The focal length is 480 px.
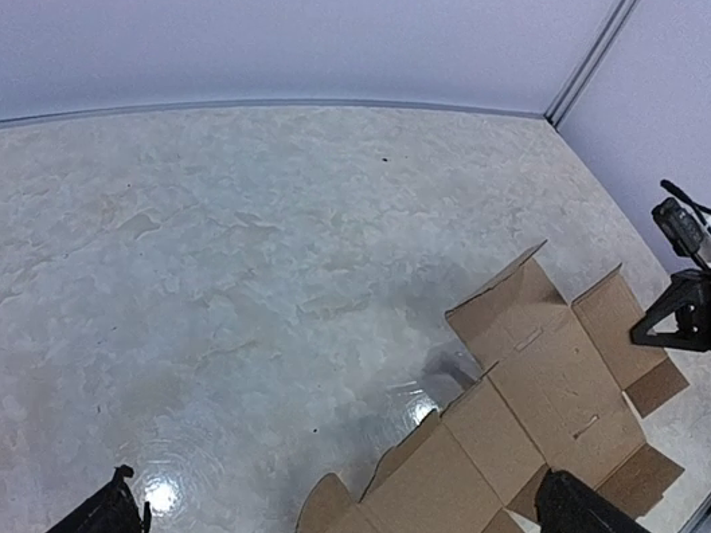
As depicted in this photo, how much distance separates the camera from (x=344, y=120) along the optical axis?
644mm

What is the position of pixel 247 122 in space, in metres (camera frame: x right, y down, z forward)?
(-0.136, -0.184, 0.576)

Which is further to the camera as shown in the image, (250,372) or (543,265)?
(543,265)

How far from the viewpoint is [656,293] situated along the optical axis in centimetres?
64.8

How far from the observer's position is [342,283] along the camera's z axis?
0.47 m

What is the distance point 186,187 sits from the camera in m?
0.48

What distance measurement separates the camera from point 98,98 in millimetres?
518

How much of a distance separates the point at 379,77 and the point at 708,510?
76.6 centimetres

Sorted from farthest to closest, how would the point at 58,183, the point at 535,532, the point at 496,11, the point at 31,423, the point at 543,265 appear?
the point at 496,11, the point at 543,265, the point at 58,183, the point at 535,532, the point at 31,423

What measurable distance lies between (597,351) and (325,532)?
0.27m

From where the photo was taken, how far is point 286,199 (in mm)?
513

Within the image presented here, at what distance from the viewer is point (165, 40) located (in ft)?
1.64

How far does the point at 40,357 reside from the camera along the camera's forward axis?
0.32 metres

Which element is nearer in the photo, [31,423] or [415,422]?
[31,423]

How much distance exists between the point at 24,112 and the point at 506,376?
24.36 inches

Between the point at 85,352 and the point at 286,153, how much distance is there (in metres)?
0.33

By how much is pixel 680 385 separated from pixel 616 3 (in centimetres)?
73.7

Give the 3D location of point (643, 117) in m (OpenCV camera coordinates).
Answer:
(0.547, -0.282, 0.757)

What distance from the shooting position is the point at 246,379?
1.229 feet

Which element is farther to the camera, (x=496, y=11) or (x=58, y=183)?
(x=496, y=11)

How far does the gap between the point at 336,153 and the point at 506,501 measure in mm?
441

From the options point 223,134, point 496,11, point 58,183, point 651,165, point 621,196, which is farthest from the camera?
point 621,196

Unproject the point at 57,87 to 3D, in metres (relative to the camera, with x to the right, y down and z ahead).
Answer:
(-0.364, -0.222, 0.474)
